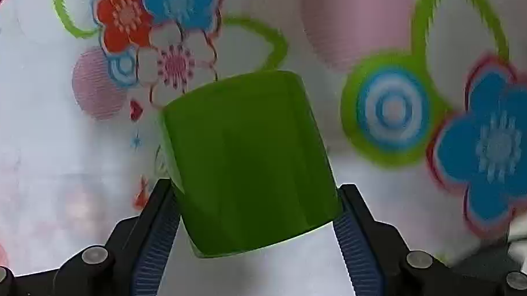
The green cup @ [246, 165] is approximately 4.6 cm in width.
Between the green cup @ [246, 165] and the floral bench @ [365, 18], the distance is 10.3 cm.
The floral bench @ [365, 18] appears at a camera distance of 15.9 cm.
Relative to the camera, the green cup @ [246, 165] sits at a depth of 9.3 cm.
